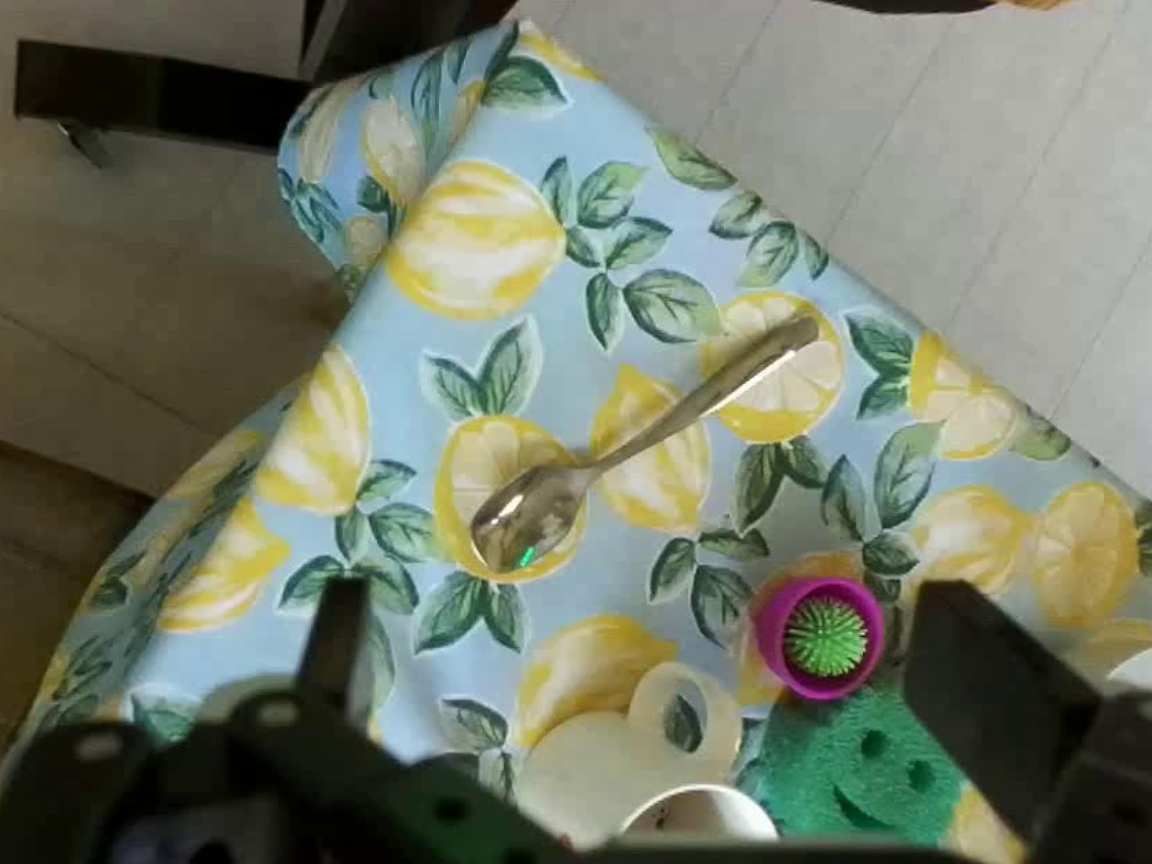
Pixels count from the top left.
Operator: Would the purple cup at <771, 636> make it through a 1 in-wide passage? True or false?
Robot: False
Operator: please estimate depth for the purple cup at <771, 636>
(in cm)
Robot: 48.2
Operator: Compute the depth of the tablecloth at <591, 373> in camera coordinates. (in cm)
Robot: 47.2
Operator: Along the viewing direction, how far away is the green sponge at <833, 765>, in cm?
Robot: 48.1
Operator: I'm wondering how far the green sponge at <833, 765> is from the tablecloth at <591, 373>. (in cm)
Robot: 22.0
